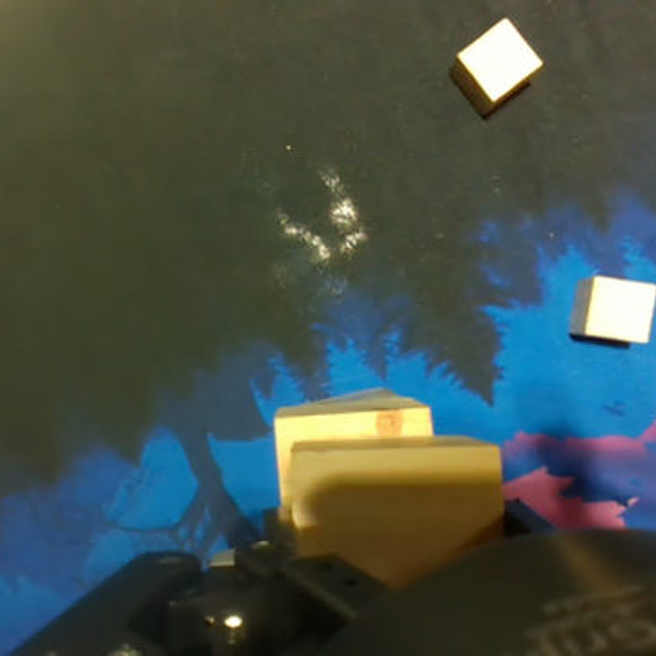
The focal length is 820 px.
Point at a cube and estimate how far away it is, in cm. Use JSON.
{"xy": [613, 312], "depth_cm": 40.8}
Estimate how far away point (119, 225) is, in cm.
45.6
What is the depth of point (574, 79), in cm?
43.9
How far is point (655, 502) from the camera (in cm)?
43.6
